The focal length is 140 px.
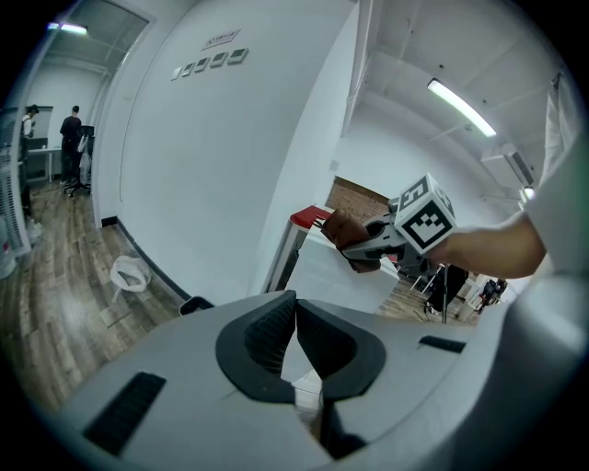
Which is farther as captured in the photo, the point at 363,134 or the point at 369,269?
the point at 363,134

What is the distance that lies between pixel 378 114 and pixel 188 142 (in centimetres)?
325.5

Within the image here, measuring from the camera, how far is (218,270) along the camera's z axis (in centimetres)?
61.0

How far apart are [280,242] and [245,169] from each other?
530 millimetres

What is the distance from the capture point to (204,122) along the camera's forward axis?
45.2 centimetres

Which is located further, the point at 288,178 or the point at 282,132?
the point at 288,178

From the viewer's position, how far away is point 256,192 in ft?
1.553

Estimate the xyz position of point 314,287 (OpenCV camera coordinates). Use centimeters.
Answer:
(5.3, 15.3, 35.9)

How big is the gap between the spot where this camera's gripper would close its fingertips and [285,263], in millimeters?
956

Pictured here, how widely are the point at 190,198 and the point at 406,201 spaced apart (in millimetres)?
771

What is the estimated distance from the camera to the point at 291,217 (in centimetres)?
87.8

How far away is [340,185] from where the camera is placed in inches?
106.14

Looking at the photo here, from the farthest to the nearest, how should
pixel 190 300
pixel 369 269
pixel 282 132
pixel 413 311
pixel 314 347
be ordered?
pixel 413 311, pixel 190 300, pixel 282 132, pixel 369 269, pixel 314 347

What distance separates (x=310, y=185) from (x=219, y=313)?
45.65 inches

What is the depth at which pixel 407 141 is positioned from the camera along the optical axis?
2.018 m

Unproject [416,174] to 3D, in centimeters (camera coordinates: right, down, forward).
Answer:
(242.2, -113.4, 212.9)

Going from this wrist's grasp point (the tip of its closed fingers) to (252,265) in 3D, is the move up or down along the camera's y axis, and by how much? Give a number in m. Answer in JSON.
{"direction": "down", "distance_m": 0.089}

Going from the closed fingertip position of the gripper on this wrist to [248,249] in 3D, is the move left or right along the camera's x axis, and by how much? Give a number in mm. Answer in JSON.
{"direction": "left", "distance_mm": 190}

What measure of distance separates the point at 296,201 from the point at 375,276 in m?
0.670

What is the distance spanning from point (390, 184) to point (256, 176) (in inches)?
111.82

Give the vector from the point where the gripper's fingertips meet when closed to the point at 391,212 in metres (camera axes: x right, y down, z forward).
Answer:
(0.160, -0.086, 0.101)

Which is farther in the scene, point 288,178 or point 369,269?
point 288,178

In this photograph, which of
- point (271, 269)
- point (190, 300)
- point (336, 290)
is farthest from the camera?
point (271, 269)

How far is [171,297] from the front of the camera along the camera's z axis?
0.741 meters

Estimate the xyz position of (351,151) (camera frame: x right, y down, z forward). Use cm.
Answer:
(108.8, -154.5, 236.3)

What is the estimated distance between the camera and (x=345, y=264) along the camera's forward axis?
32.4 cm

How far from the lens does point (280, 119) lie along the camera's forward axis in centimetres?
39.3
